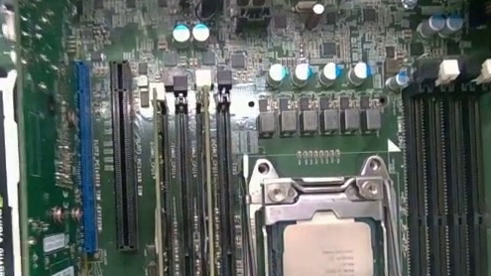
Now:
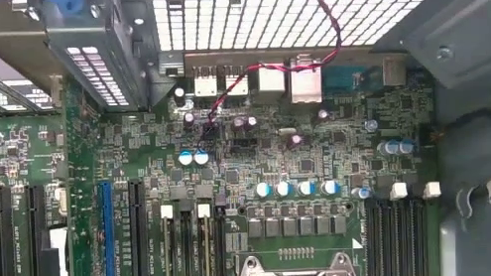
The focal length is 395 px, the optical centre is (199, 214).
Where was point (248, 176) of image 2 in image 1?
[258, 61]
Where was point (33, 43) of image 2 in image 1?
out of view
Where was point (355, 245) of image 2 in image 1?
[391, 148]
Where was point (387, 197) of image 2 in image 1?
[434, 77]
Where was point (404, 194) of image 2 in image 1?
[455, 72]
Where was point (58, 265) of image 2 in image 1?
[1, 113]
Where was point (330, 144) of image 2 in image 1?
[359, 24]
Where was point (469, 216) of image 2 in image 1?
out of view
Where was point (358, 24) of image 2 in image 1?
out of view
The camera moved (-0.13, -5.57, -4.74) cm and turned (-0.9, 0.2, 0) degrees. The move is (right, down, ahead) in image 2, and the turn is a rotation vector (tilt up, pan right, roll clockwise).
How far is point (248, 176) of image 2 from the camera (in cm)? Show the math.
Same point in image 1: (258, 61)
Lens distortion: small
Without the rotation = (258, 61) rotated by (0.9, -0.2, 0) degrees = (257, 54)
Parallax in y = 54 - 176 = -122 px
Pixels from centre = 54 - 214 = -160 px
Depth = (focal length * move down - pixels from centre * move ahead) / parallax = (395 * (-5.57) - (-160) * (-4.74)) / (-122) = (-2200.15 - 758.4) / (-122) = -2958.55 / (-122) = 24.3 cm
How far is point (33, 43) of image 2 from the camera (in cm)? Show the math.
Same point in image 1: out of view, so can't triangulate
Depth by eye: about 13.7 cm
